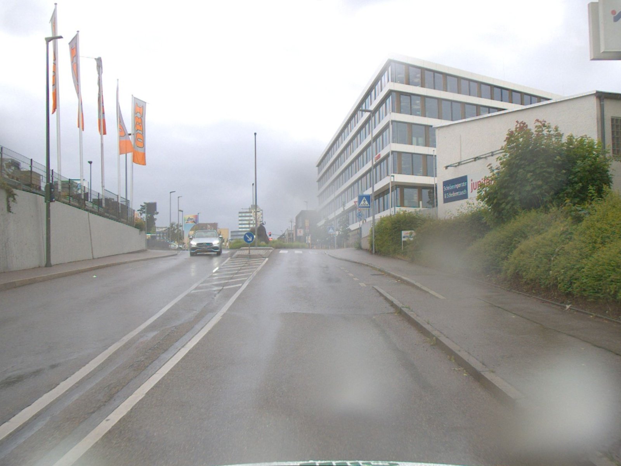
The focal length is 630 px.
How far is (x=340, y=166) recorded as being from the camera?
36.8m

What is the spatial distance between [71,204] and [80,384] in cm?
2331

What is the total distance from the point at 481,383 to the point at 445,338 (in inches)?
75.1

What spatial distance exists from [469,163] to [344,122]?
417 inches

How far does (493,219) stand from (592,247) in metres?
7.23

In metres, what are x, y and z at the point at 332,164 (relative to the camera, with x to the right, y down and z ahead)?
(1.30, -3.84, 36.74)

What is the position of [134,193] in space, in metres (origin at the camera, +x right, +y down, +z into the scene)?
(-11.97, -2.53, 42.72)

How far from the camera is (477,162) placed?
1071 inches

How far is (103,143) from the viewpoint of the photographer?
116ft

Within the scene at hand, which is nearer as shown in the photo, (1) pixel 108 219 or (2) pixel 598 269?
(2) pixel 598 269

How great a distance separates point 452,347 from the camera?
769 cm

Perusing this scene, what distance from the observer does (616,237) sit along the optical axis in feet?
34.4

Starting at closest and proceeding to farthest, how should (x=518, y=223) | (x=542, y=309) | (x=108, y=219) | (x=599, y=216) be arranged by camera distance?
(x=542, y=309) → (x=599, y=216) → (x=518, y=223) → (x=108, y=219)

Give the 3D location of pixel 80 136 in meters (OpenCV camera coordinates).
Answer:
(-11.40, -4.53, 31.14)

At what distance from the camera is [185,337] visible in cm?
918

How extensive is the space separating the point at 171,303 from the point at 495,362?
8.20 metres

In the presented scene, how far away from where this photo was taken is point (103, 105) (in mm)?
35485

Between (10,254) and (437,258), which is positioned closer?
(10,254)

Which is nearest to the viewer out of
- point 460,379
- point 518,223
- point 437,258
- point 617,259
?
point 460,379

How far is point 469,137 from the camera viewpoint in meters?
27.8

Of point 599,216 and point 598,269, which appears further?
point 599,216

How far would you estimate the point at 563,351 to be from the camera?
7133 millimetres

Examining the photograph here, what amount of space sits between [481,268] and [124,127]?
2958 cm
